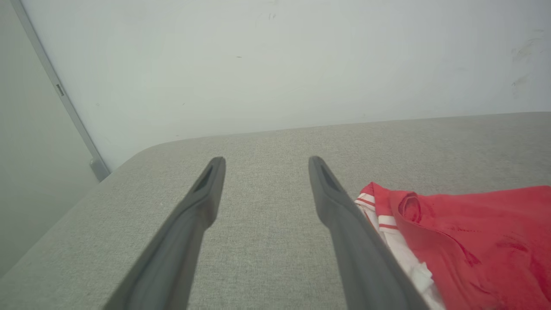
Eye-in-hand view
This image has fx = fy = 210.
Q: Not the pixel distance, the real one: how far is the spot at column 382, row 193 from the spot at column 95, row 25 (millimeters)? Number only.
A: 837
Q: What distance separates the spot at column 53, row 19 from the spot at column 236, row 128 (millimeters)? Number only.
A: 628
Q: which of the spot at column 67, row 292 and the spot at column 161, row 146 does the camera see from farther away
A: spot at column 161, row 146
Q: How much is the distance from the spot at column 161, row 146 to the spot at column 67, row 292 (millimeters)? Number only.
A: 355
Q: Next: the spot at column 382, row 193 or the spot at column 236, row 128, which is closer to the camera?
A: spot at column 382, row 193
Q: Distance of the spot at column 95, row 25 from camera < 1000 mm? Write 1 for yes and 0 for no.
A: 1
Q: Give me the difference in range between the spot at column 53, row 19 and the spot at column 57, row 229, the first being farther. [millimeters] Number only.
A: 268
